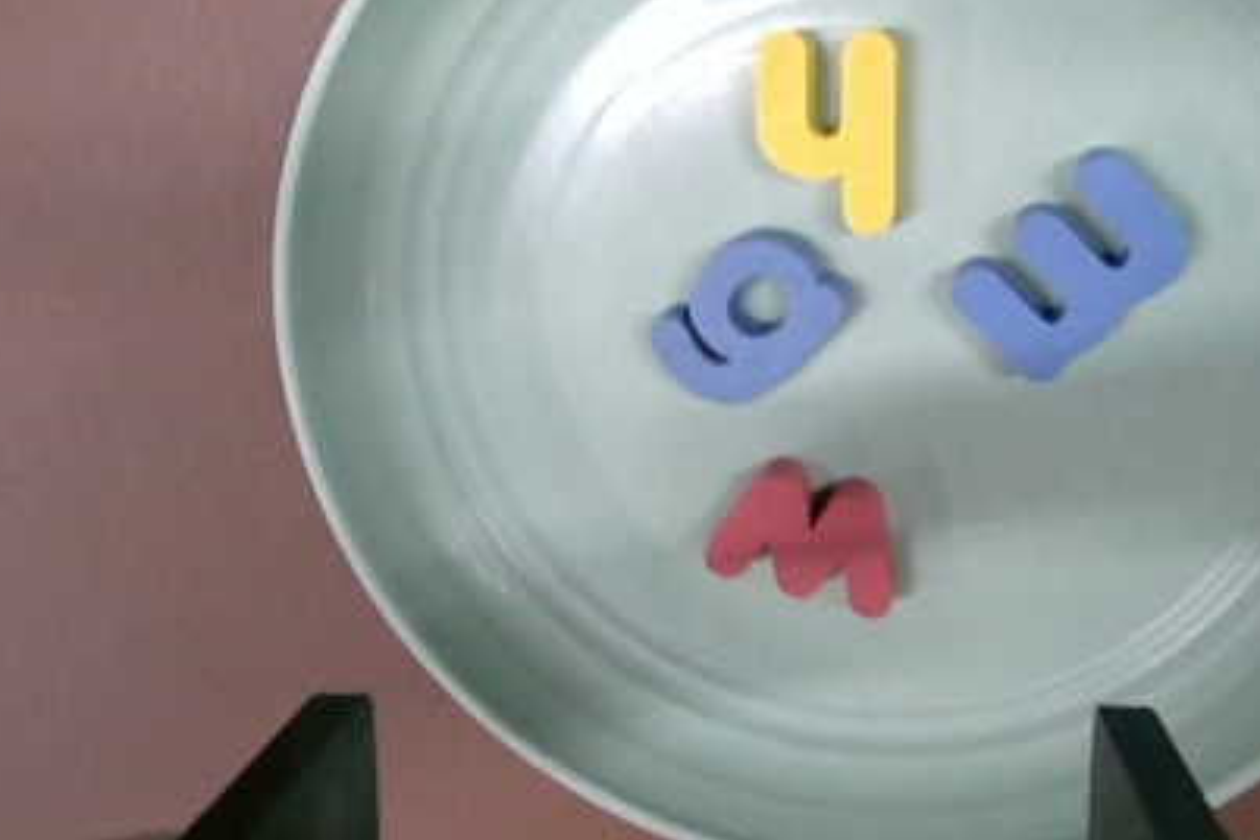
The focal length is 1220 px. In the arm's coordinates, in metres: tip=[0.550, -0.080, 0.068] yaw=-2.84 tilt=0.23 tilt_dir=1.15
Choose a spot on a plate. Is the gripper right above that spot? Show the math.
Plate: at (1202, 525)
Going straight down, the gripper lands at: (807, 555)
Offset right in the image ≈ 0.071 m
Offset up in the image ≈ 0.006 m
Image right, in the arm's axes = (cos(yaw), sin(yaw)) = (cos(-2.84), sin(-2.84)) = (-0.955, -0.297)
Image up, in the arm's axes = (-sin(yaw), cos(yaw)) = (0.297, -0.955)
Move = offset right × image right + offset up × image up = 0.071 × (-0.955, -0.297) + 0.006 × (0.297, -0.955) = (-0.066, -0.027) m
Goal = tip + move = (0.550, -0.080) + (-0.066, -0.027) = (0.484, -0.107) m
Distance to move = √((-0.066)² + (-0.027)²) = 0.071 m
Lined up (within 0.02 m)? 0.071 ≥ 0.02, so no
